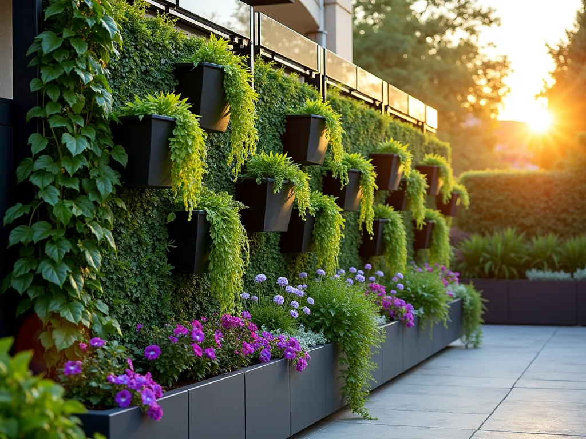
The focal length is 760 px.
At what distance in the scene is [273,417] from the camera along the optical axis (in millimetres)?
4477

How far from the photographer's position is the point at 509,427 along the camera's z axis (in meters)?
5.07

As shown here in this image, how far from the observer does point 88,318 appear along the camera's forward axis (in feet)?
11.9

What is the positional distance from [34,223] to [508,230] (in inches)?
388

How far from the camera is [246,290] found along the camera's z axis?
556cm

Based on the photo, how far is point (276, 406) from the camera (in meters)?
4.52

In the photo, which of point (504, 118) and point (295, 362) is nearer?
point (295, 362)

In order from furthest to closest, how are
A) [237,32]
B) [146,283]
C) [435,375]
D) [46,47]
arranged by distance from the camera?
[435,375] → [237,32] → [146,283] → [46,47]

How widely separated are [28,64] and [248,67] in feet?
6.35

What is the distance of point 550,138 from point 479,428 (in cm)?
2015

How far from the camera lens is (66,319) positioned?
348 cm

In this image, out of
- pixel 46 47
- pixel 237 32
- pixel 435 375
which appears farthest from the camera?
pixel 435 375

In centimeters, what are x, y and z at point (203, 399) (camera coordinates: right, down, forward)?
(-44, 89, 376)

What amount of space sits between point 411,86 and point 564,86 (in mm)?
4719

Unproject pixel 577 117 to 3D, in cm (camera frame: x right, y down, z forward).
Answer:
(818, -294, 2195)

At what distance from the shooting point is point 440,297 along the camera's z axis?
773 centimetres

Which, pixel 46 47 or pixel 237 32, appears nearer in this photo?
pixel 46 47

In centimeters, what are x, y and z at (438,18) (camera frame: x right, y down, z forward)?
(517, -714, 2705)

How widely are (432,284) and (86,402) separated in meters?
5.04

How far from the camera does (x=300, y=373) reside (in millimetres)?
4844

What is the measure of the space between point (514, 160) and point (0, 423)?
49048 mm

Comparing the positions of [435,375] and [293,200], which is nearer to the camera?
[293,200]

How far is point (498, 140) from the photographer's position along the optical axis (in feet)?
92.2
